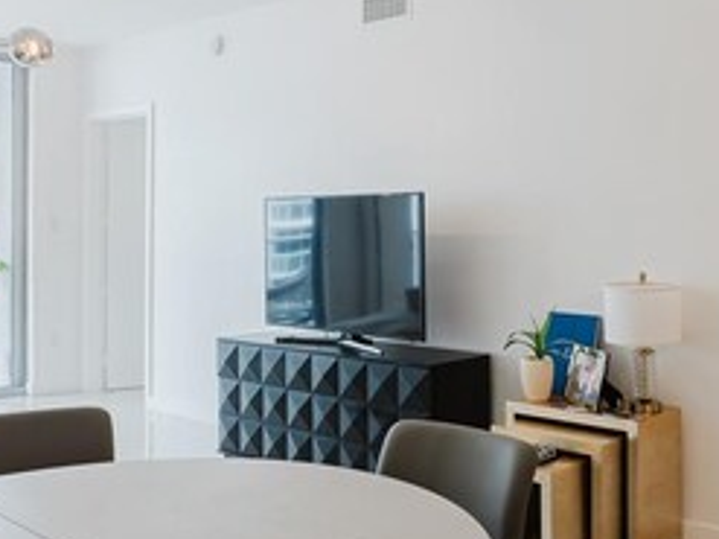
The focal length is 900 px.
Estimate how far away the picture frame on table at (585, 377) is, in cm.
380.3
